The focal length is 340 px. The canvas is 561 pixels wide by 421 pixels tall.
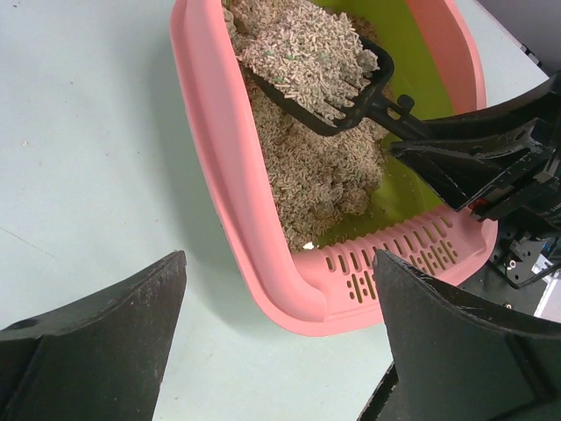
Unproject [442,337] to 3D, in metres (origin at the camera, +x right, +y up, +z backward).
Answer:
(0.040, -0.030, -0.084)

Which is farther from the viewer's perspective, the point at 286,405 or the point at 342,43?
the point at 286,405

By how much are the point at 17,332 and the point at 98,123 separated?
1.124 feet

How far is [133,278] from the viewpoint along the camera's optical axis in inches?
4.28

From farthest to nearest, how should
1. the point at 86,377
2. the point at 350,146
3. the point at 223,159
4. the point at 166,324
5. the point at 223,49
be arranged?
the point at 350,146 → the point at 223,159 → the point at 223,49 → the point at 166,324 → the point at 86,377

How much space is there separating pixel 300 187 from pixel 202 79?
0.15 m

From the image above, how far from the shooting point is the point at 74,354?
69 mm

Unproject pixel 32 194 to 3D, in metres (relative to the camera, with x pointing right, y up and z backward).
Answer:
(-0.244, 0.021, -0.323)

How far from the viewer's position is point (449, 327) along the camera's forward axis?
0.263ft

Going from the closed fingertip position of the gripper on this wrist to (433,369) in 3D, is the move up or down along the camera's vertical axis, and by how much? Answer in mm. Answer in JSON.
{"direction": "down", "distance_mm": 23}

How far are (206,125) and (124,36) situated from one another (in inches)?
7.77

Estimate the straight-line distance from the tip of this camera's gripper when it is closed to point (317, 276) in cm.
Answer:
14.4

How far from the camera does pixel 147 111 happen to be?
366mm

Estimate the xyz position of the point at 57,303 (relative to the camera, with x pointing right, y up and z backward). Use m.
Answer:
(-0.213, -0.082, -0.313)

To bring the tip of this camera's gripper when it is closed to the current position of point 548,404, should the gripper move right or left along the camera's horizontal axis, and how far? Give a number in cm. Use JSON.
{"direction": "right", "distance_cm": 4.5}

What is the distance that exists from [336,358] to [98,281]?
0.856 feet

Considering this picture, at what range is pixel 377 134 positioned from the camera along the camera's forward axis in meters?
0.40

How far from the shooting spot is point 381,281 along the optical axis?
0.444 ft

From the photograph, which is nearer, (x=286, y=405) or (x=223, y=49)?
(x=223, y=49)

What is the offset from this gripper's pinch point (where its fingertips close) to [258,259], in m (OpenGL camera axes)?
(-0.019, -0.016, -0.119)

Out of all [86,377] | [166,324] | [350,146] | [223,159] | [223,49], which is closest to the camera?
[86,377]

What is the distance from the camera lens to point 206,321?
34.5 cm

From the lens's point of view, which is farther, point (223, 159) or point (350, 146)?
point (350, 146)

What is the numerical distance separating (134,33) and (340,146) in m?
0.27

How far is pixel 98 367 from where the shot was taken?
0.08m

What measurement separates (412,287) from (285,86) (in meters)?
0.22

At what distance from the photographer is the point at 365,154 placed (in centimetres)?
39.3
